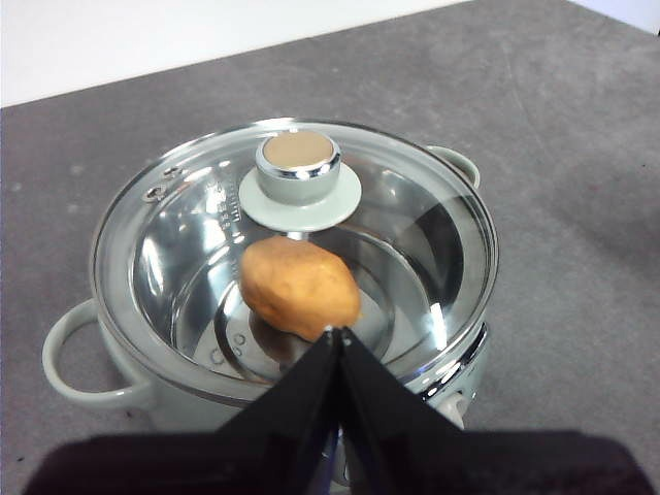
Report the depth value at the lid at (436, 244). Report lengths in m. 0.336
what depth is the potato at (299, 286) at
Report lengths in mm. 296
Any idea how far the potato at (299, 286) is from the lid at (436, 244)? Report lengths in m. 0.107
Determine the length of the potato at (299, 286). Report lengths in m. 0.088
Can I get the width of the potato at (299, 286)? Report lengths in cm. 6.2
